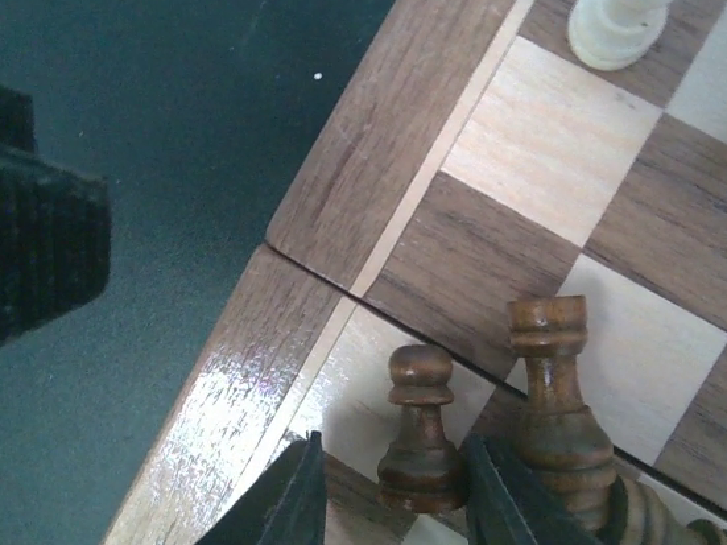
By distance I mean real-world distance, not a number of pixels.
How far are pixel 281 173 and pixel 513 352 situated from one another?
2.79 inches

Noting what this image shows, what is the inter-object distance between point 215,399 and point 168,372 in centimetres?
3.4

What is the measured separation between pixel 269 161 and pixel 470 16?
0.058 metres

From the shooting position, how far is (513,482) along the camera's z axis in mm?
70

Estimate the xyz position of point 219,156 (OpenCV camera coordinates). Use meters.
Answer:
(-0.036, -0.029, 0.132)

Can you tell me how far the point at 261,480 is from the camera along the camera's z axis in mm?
72

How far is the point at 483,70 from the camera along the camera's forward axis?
9.8cm

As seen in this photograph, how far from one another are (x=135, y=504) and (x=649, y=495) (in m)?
0.099

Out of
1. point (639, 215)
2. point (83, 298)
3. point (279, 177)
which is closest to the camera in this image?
point (83, 298)

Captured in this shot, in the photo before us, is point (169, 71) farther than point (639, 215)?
Yes

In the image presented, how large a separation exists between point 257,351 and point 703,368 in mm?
84

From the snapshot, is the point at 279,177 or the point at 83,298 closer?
the point at 83,298

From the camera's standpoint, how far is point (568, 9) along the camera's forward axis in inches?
3.76

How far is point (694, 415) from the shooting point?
91mm

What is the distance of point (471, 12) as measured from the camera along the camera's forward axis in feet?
0.322

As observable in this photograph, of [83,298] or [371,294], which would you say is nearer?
[83,298]

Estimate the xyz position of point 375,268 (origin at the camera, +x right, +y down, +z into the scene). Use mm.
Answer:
(2, -1, 100)

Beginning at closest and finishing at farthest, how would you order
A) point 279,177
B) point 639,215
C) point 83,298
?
point 83,298, point 639,215, point 279,177

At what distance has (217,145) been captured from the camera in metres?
0.132

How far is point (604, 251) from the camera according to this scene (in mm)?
94

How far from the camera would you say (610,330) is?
0.306 feet

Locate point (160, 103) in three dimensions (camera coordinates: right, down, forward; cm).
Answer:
(-5.2, -4.3, 13.5)

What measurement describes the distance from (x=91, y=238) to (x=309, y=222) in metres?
0.045
